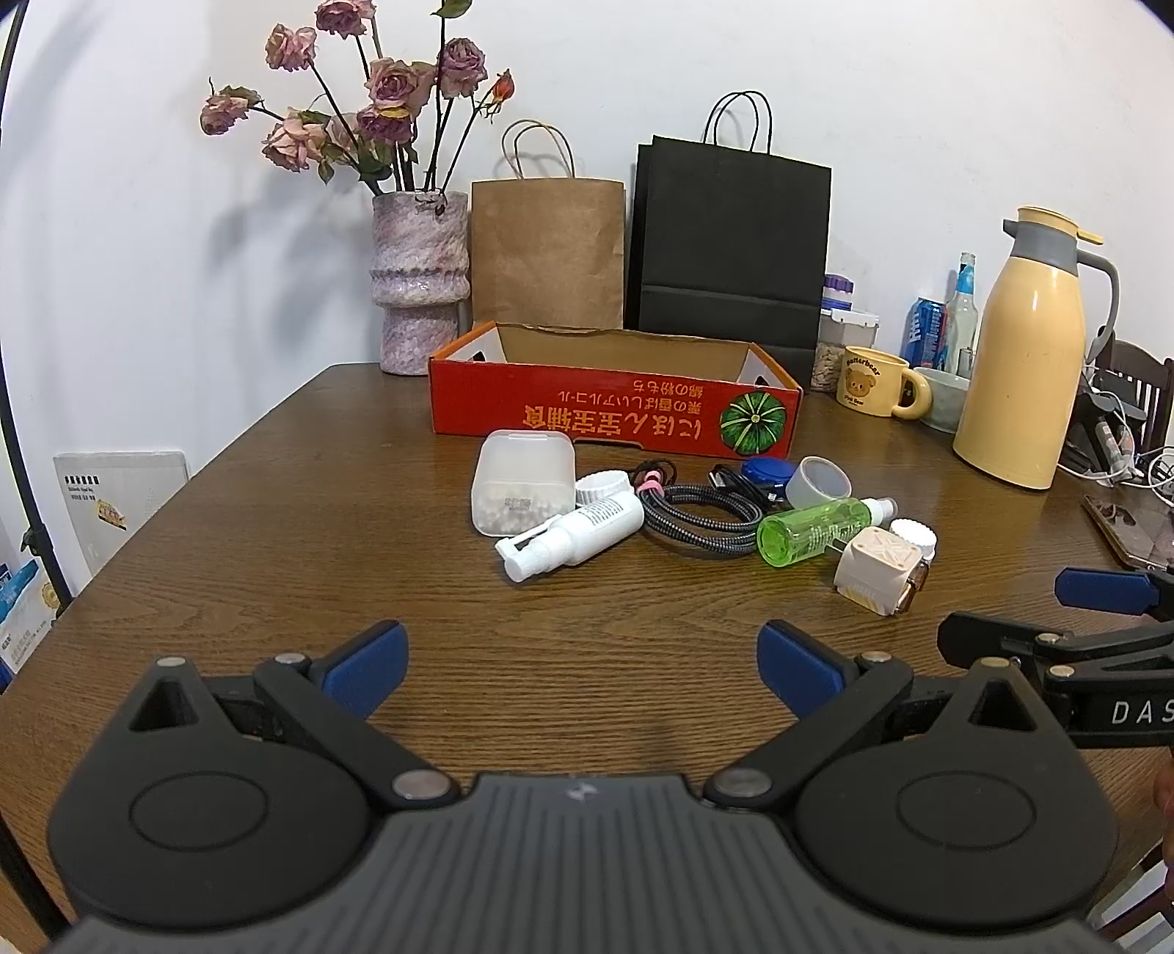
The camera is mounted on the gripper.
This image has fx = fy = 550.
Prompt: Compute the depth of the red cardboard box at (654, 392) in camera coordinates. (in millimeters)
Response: Roughly 457 millimeters

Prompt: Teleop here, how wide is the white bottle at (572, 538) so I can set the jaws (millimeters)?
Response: Roughly 28 millimeters

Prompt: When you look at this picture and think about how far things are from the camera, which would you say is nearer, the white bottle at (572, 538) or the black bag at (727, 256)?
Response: The white bottle

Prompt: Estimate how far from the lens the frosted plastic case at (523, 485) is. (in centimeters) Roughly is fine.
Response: Roughly 33 centimeters

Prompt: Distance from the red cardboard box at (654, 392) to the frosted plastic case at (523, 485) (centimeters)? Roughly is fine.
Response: Roughly 18 centimeters

